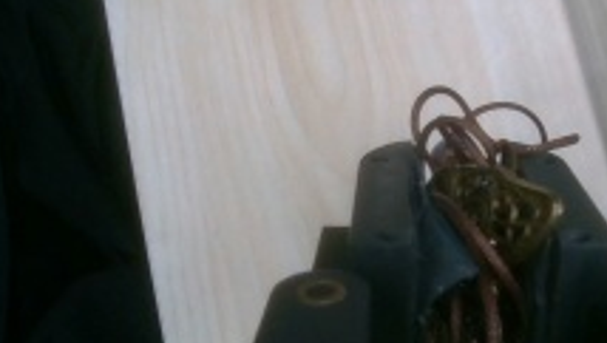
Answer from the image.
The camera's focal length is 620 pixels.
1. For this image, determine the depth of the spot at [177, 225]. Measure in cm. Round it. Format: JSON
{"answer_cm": 19}
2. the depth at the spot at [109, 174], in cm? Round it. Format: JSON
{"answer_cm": 29}
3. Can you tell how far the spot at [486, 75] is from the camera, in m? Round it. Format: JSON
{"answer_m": 0.18}
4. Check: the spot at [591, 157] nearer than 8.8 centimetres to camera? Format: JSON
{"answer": false}
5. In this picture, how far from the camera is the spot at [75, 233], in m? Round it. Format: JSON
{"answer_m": 0.29}
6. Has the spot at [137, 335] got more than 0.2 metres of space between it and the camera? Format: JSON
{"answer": true}
